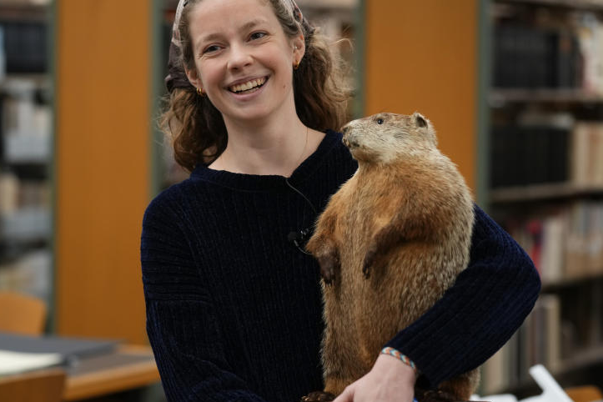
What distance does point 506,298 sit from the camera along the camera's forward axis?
1.19m

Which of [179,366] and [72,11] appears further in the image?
[72,11]

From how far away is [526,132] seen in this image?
5019 millimetres

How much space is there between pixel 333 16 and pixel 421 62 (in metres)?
1.41

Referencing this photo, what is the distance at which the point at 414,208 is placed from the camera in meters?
1.10

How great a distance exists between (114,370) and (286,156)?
194 centimetres

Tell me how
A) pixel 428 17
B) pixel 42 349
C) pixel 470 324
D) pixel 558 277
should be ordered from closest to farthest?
pixel 470 324 → pixel 42 349 → pixel 428 17 → pixel 558 277

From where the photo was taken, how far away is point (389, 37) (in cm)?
458

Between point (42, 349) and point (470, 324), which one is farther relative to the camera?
point (42, 349)

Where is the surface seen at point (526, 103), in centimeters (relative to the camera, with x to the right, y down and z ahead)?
(117, -51, 556)

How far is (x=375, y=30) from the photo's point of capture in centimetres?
459

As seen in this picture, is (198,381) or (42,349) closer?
(198,381)

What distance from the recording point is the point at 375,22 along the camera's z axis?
4589 millimetres

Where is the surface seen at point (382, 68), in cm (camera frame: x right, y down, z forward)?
(35, -57, 459)

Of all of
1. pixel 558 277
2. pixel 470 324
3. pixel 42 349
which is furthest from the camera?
pixel 558 277

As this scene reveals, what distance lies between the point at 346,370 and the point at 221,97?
36 cm

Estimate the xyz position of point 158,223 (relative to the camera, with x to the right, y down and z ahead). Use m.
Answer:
(-0.18, 0.03, 1.32)

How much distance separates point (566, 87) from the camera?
17.6 ft

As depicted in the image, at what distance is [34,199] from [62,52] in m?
1.48

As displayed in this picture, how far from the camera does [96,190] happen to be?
4827 mm

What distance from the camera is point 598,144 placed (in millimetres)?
5559

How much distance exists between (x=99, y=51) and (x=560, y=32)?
2.28 m

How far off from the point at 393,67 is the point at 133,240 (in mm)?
1362
